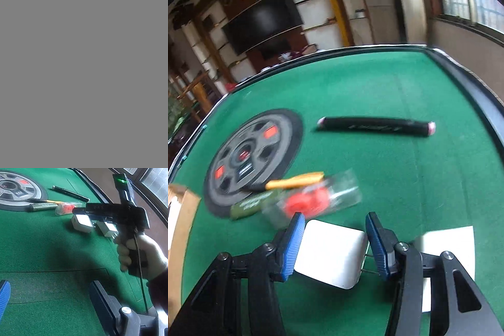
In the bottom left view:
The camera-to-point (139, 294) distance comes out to 33.2 cm.
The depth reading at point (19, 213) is 25.9 cm.
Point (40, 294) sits 18.7 cm from the camera.
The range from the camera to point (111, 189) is 135.3 cm.
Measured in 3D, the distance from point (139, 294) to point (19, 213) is 35.4 cm.
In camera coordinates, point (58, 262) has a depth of 24.3 cm.
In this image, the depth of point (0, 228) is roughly 20.9 cm.
